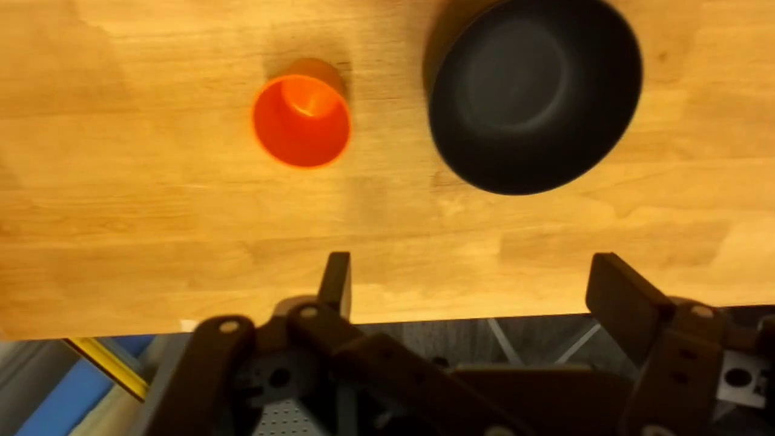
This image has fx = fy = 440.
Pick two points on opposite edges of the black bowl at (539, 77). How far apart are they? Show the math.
Physical span ≈ 16.7 cm
Edges: (429, 97), (638, 97)
Apparent span = 638 − 429 = 209 px
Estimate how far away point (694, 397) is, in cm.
7.8
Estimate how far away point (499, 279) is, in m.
0.555
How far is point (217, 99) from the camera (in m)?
0.414
